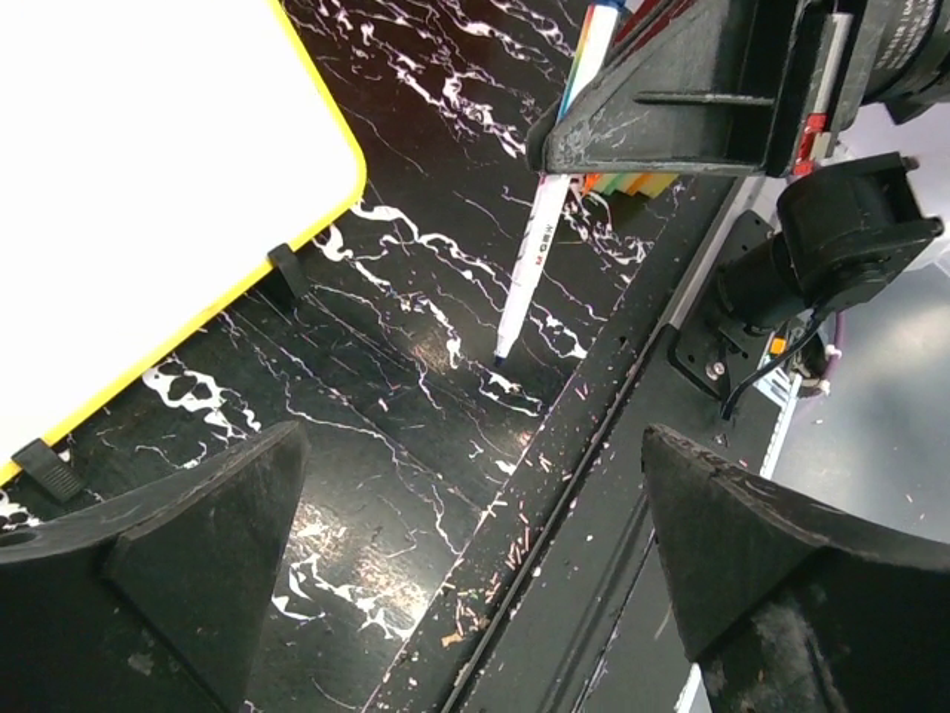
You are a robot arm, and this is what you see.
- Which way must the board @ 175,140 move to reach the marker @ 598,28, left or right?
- right
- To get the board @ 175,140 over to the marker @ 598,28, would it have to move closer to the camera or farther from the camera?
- closer
